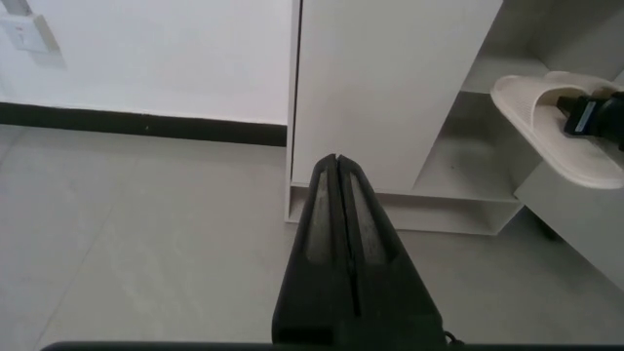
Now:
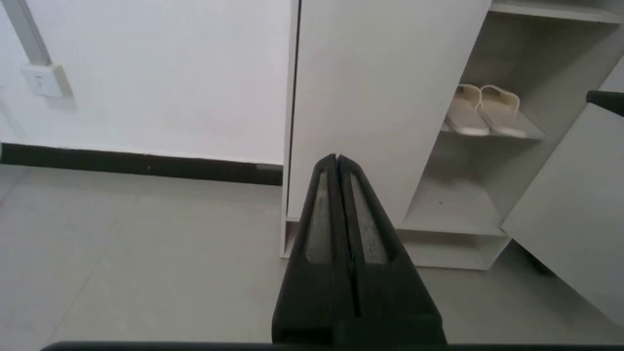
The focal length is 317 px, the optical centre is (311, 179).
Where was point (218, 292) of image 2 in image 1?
[223, 256]
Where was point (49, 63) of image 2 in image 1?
[28, 13]
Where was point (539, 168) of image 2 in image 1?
hidden
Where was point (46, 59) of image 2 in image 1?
[24, 9]
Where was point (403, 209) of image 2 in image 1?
[413, 176]
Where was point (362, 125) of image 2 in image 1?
[374, 85]
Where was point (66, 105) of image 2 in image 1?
[53, 61]
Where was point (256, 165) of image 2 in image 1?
[261, 125]
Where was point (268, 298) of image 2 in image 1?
[273, 263]
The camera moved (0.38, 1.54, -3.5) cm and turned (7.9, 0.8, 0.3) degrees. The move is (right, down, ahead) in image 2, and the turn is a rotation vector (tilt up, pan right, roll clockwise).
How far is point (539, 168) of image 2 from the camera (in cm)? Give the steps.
Same point in image 1: hidden, so can't triangulate
Depth ~ 66.4 cm
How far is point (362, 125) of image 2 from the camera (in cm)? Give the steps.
Same point in image 1: (374, 85)
Lens distortion: small
With the camera's turn undone = (374, 85) rotated by (-7.9, -0.8, -0.3) degrees = (367, 131)
Shift in y = 131 - 125 = 6 px, too small to triangulate
Depth ~ 57.1 cm
